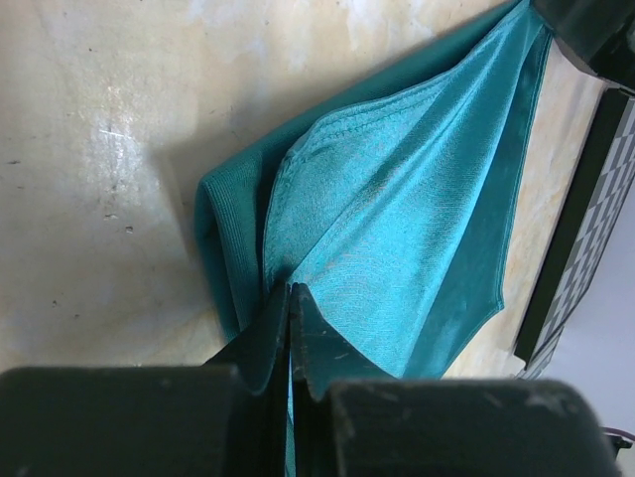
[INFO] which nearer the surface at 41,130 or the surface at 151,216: The surface at 41,130
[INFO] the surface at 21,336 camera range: 3.5 inches
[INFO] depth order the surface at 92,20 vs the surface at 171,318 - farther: The surface at 171,318
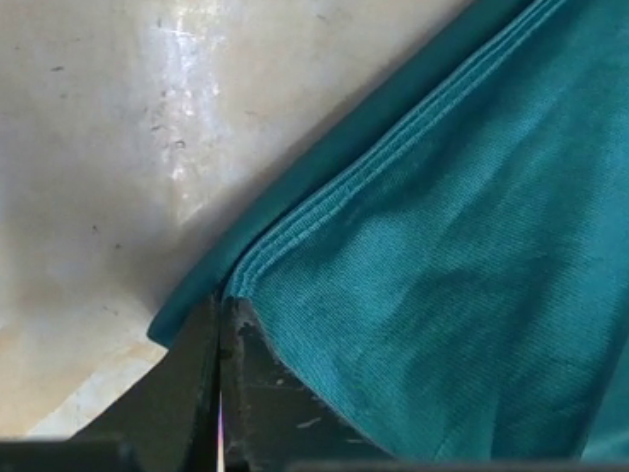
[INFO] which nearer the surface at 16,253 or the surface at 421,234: The surface at 16,253
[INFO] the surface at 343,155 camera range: 6.4 inches
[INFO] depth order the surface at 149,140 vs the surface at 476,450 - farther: The surface at 476,450
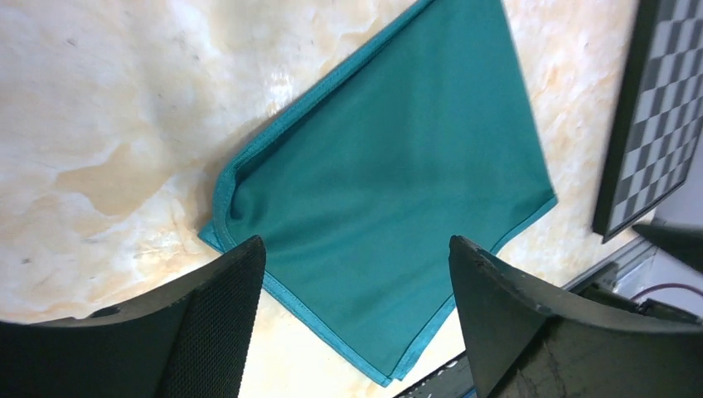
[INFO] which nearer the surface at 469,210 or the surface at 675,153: The surface at 469,210
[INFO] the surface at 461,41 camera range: 9.5 inches
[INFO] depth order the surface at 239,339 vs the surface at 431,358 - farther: The surface at 431,358
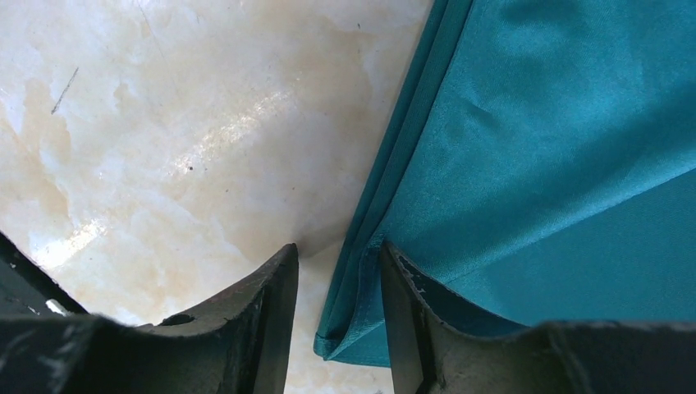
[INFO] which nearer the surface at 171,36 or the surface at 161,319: The surface at 171,36
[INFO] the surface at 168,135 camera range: 5.2 inches
